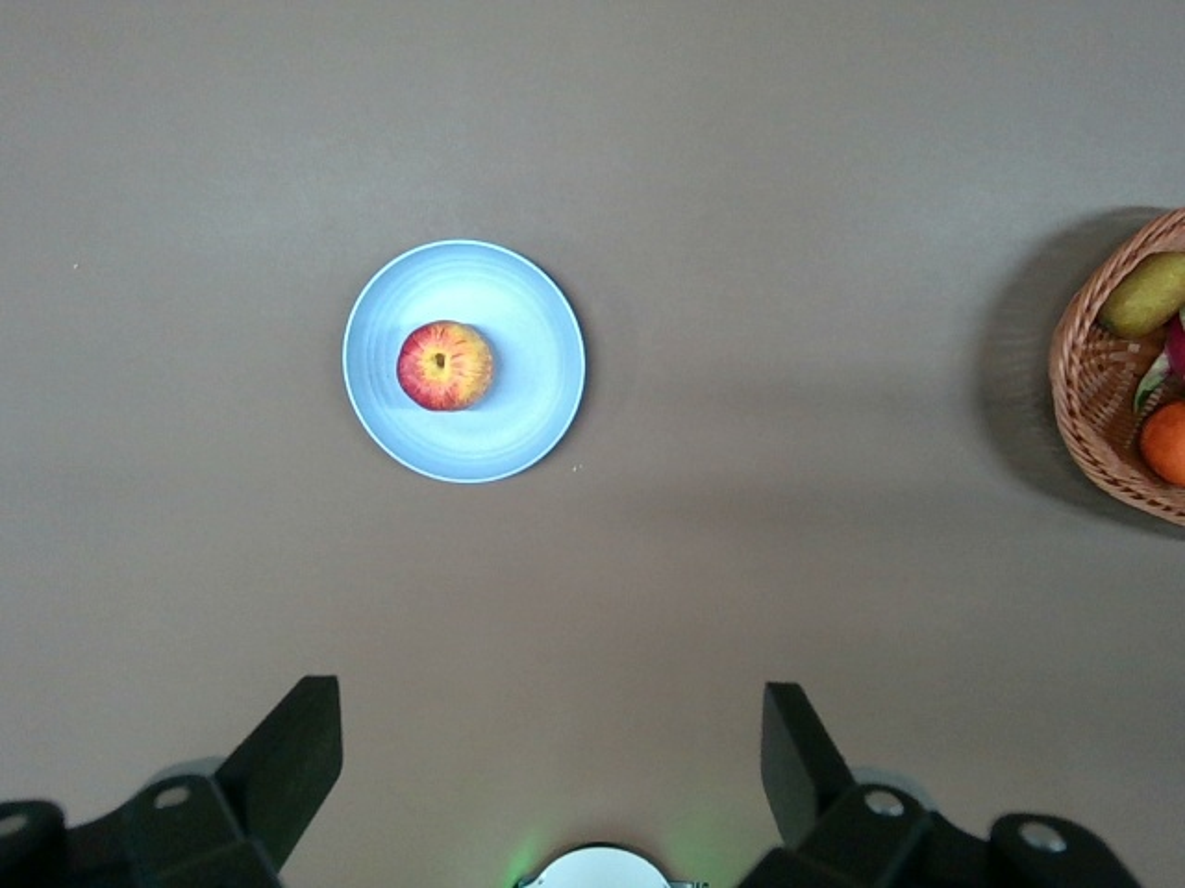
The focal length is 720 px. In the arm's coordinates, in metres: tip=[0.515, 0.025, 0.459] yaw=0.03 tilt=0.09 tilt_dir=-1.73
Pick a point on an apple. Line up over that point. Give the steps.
Apple: pixel (447, 359)
Where the gripper would land: (596, 426)
Gap right in the image ≈ -0.111 m
Gap up in the image ≈ 0.064 m
Image right, in the arm's axes = (cos(yaw), sin(yaw)) = (cos(0.03), sin(0.03)) = (1.000, 0.030)
Image up, in the arm's axes = (-sin(yaw), cos(yaw)) = (-0.030, 1.000)
Move = gap right × image right + gap up × image up = -0.111 × (1.000, 0.030) + 0.064 × (-0.030, 1.000) = (-0.113, 0.061) m
Target = tip + move = (0.515, 0.025) + (-0.113, 0.061) = (0.402, 0.086) m
Length of the move = √((-0.113)² + 0.061²) = 0.128 m
Already lined up (within 0.02 m)? 0.128 ≥ 0.02, so no
